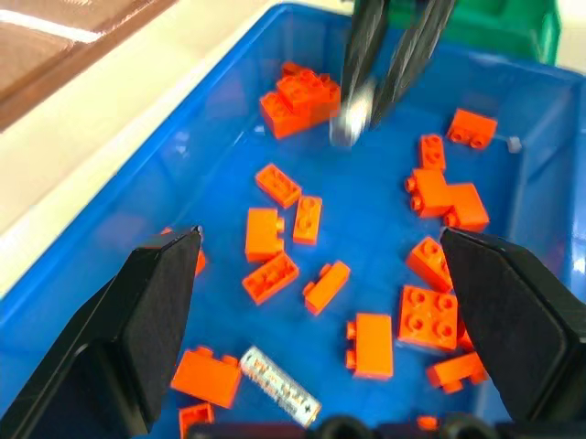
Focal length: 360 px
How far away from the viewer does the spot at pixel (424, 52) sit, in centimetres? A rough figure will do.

16 cm

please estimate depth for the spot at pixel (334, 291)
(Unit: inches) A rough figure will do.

8 in

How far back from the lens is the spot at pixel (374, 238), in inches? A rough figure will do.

9 in

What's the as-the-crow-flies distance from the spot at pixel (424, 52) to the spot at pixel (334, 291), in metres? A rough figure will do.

0.13 m

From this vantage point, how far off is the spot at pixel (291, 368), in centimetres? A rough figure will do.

19 cm

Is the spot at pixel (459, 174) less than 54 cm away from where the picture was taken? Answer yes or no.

Yes

